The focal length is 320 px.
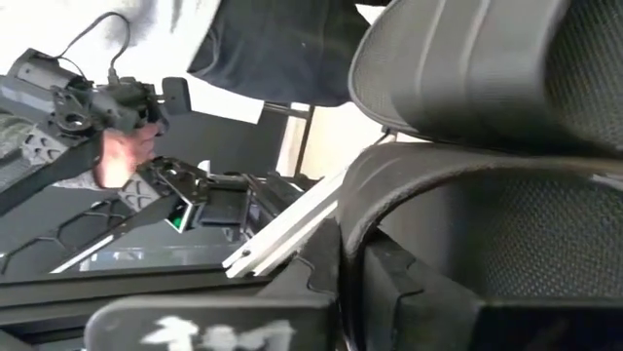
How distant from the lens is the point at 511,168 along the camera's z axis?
0.088m

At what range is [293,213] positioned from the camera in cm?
22.3

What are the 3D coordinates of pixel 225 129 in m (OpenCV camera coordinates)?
(-0.574, -0.325, 2.089)

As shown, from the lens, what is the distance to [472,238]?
136 millimetres

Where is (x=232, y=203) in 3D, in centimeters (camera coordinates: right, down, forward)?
(-10.8, 3.4, 42.6)

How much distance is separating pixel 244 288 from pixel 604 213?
176mm

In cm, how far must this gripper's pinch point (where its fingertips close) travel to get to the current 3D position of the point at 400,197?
3.0

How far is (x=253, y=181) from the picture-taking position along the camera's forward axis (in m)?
0.452

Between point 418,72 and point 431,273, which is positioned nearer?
point 431,273

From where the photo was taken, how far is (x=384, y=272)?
0.221 ft

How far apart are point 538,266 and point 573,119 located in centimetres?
5.7

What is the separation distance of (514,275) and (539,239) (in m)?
0.018

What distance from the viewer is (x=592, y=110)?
11.7 centimetres

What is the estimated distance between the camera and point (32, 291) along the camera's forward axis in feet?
0.466

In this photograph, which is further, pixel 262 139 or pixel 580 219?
pixel 262 139

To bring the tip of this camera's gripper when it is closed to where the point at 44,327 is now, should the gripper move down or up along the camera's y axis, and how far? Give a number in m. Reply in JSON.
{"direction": "down", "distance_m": 0.042}

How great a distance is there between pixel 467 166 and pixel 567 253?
6.6 centimetres

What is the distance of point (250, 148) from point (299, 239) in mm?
2026

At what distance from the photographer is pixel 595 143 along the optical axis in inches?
4.61

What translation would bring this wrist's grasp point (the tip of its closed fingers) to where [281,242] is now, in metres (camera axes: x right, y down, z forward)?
(-0.031, 0.026, 0.109)

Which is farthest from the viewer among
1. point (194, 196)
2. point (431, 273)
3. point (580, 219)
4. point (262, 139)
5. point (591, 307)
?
point (262, 139)

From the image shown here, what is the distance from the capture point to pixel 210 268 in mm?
198

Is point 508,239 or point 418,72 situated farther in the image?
point 418,72

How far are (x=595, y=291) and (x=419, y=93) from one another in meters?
0.107

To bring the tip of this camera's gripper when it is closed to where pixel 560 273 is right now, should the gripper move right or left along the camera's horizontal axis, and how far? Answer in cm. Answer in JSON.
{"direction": "right", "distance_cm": 8.2}

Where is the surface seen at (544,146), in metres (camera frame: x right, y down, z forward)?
(0.093, -0.013, 0.126)

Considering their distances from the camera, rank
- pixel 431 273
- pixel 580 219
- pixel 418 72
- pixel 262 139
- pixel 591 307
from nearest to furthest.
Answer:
pixel 591 307, pixel 431 273, pixel 580 219, pixel 418 72, pixel 262 139
